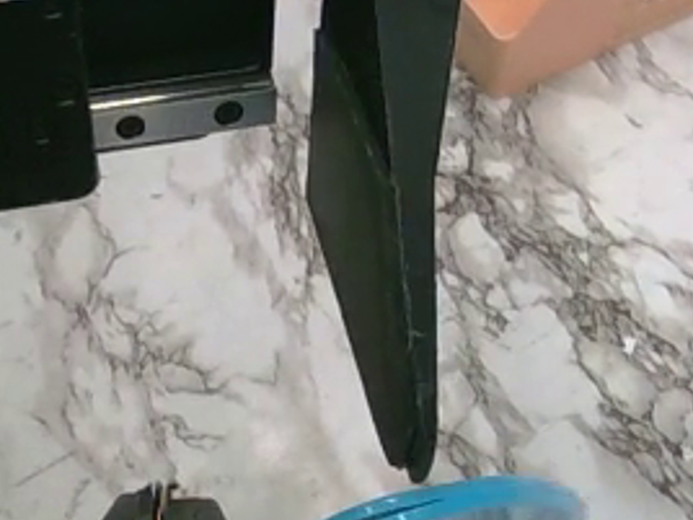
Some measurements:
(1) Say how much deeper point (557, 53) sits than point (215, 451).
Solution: 97 mm
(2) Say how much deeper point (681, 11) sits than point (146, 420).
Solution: 112 mm
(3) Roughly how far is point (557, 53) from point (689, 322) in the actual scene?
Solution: 156 mm
